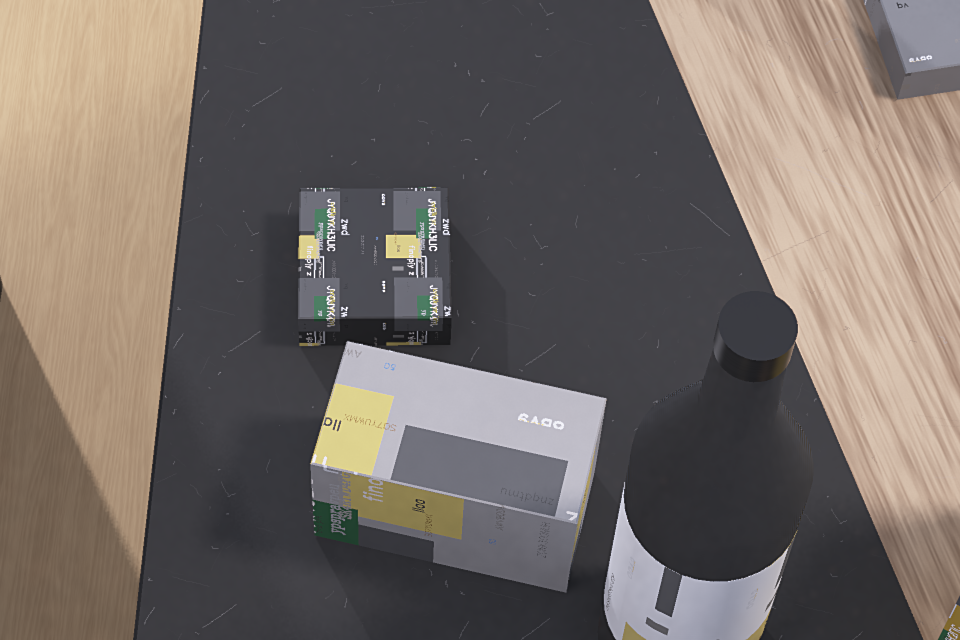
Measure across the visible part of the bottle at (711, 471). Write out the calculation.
Physical size ≈ 7.4 cm
Edge pixels: (630, 456), (809, 490)
Apparent size = √((809 - 630)² + (490 - 456)²) = 182 px
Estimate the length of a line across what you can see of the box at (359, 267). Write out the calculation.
Physical size ≈ 7.6 cm
Edge pixels: (299, 267), (450, 267)
Apparent size = 450 - 299 = 151 px
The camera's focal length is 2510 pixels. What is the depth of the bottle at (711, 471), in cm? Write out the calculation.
Distance = focal length · physical size / apparent size = 2510 · 7.4 / 182 = 102.1 cm
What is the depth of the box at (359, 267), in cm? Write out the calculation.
Distance = focal length · physical size / apparent size = 2510 · 7.6 / 151 = 126.3 cm
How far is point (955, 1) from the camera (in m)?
1.361
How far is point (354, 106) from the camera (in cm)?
134.6
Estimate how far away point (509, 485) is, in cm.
114.9
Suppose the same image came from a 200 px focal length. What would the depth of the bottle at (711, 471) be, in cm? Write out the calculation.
Distance = focal length · physical size / apparent size = 200 · 7.4 / 182 = 8.1 cm
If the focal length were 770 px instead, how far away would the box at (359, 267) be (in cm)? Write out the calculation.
Distance = focal length · physical size / apparent size = 770 · 7.6 / 151 = 38.8 cm
